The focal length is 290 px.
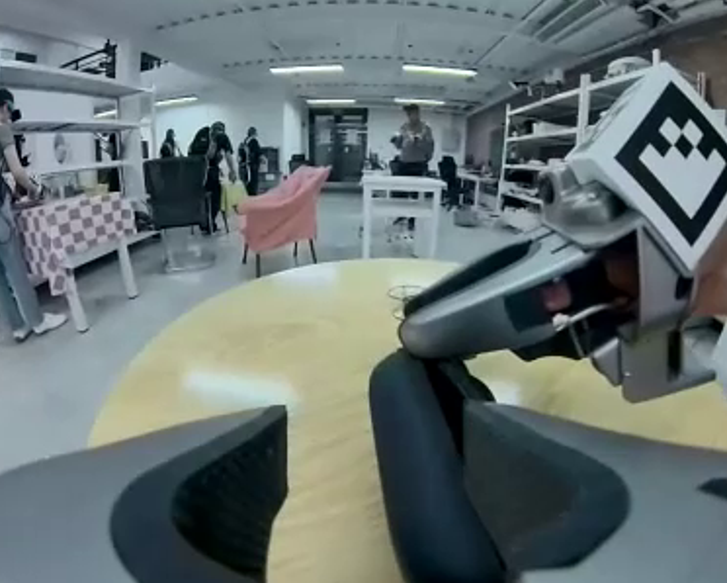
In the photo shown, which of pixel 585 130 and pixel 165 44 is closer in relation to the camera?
pixel 585 130

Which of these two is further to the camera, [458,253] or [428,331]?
[458,253]

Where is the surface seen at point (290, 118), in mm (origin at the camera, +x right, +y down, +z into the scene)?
(-1350, -3085, 4735)

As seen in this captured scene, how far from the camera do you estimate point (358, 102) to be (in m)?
4.685

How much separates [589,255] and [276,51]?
5790 millimetres

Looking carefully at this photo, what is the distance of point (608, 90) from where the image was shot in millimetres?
1945

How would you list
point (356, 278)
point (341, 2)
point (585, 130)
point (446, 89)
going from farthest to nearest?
point (446, 89), point (341, 2), point (585, 130), point (356, 278)

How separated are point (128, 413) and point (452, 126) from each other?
6.078 metres

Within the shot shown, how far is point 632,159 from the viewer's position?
85 millimetres

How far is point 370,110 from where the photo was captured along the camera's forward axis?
4.756 meters

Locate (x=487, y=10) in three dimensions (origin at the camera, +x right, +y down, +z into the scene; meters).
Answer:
(1.466, -3.343, 2.476)

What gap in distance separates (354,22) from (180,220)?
3379 mm

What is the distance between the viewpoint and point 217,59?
403.1 centimetres

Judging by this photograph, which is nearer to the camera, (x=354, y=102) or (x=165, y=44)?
(x=165, y=44)

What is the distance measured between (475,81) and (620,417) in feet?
19.693

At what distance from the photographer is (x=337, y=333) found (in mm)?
315

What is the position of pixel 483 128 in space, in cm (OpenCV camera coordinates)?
(226.2, -306.7, 483.1)

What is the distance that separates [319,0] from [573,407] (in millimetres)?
4263

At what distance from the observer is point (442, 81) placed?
14.456 feet

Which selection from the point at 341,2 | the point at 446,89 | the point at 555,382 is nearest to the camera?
the point at 555,382

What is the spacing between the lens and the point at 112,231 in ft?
5.303

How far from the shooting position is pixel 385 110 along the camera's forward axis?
15.633 feet

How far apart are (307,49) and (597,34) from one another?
4.244 meters
